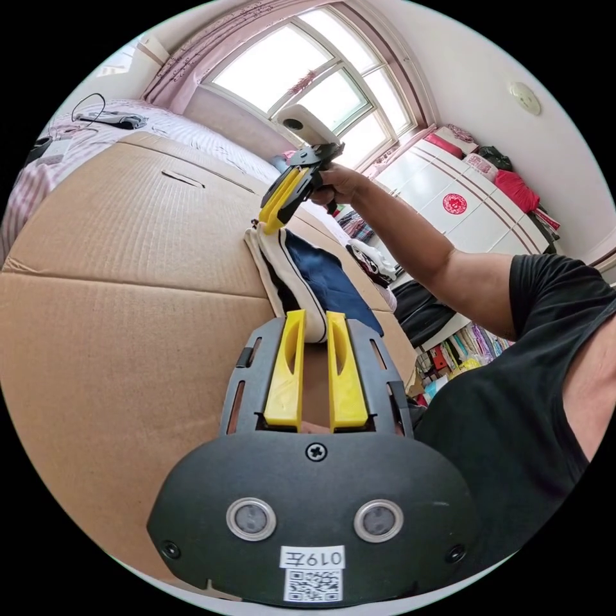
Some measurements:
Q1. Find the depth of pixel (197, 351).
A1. about 14.8cm

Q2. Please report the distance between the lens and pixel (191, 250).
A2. about 21.1cm

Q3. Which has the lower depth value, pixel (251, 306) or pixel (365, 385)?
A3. pixel (365, 385)

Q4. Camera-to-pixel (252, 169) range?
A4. about 100.8cm

